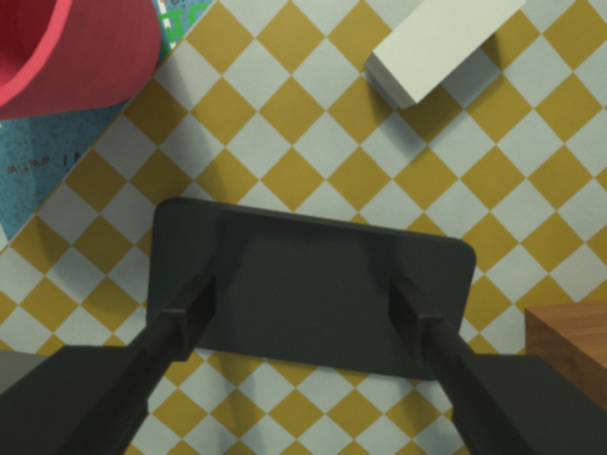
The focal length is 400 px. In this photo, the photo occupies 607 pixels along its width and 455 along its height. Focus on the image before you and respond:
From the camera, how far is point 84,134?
0.588 feet

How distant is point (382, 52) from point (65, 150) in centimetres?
14.5

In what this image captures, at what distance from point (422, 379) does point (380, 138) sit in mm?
116

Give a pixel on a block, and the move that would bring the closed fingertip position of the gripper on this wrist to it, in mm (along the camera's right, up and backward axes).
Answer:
[433,45], offset (48, 96, 26)

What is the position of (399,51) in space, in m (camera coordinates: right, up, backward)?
(0.035, 0.064, -0.145)

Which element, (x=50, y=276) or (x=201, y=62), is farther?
(x=50, y=276)

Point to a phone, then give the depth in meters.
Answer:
(303, 282), 0.182 meters

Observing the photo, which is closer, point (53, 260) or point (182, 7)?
point (182, 7)

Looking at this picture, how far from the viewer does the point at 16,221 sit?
18.8 centimetres

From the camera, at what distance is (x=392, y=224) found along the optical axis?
0.184 meters

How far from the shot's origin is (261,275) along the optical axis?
18.1cm

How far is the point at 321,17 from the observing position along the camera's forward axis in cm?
16.7

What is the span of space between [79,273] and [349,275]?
5.10 inches

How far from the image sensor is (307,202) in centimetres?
18.2

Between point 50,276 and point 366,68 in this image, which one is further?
point 50,276

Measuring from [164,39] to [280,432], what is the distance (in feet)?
0.649

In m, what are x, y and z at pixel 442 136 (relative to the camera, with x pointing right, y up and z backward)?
(0.062, 0.041, -0.176)

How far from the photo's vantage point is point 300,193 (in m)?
0.182

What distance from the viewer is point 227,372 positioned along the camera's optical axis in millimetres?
201
